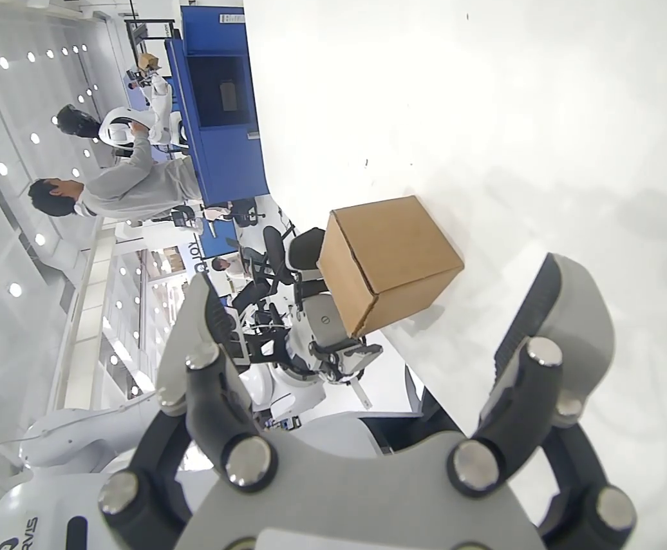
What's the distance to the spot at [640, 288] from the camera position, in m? 0.14
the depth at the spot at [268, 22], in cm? 48
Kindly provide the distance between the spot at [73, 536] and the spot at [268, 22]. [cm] 78
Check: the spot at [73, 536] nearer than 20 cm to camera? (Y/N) N
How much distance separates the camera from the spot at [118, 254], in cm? 548
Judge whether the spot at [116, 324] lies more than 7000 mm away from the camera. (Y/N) N
